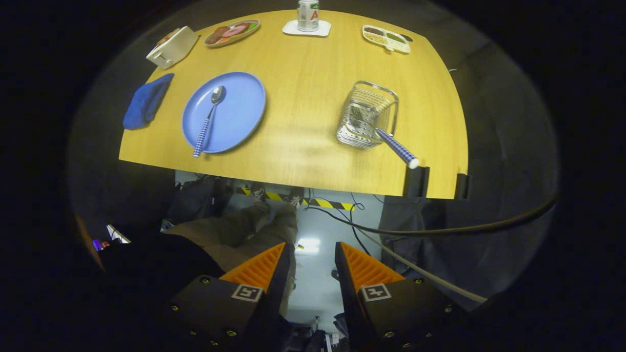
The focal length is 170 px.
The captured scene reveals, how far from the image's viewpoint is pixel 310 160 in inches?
12.61

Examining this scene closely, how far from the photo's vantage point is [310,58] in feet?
1.020

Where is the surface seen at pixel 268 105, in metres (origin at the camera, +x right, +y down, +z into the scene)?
(-0.093, -0.169, 0.313)

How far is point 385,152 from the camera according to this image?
321 millimetres

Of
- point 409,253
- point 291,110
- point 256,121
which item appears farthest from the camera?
point 409,253

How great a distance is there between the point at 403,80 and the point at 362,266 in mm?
455

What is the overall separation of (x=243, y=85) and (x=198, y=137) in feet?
0.532

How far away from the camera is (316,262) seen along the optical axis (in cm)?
105.3

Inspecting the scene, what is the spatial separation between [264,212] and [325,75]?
3.111 ft

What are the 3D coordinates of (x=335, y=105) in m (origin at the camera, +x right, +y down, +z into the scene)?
(0.046, -0.168, 0.317)

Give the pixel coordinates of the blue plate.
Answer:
(239, 110)

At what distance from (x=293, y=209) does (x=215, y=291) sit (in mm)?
1026

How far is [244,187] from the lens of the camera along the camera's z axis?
1054 millimetres

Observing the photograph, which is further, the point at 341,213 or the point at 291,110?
the point at 341,213

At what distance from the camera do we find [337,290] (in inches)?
39.83

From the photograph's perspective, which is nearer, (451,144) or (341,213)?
(451,144)

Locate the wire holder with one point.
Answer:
(367, 118)

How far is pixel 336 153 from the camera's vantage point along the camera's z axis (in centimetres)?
32.1

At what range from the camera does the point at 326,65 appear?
0.312 meters
